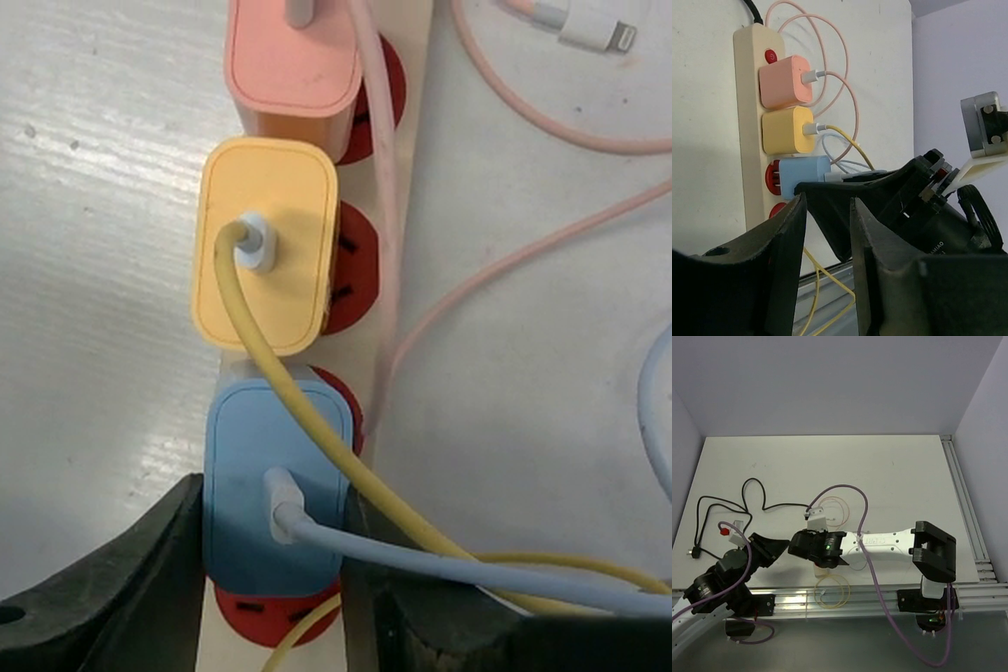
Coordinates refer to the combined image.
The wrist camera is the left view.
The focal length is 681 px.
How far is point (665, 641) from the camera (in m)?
0.03
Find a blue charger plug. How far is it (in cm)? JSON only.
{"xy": [272, 453], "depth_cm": 12.7}
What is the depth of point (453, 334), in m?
0.21
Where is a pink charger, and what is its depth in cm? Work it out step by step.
Position in the image: (289, 52)
Edge pixels: (227, 80), (361, 80)
Apparent span = 361 - 227 = 134 px
True span ≈ 2.7 cm
Depth = focal length * true span / apparent span = 681 * 2.7 / 134 = 13.7 cm
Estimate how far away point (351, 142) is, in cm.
17.5
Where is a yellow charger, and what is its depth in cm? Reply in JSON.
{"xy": [299, 194], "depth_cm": 13.4}
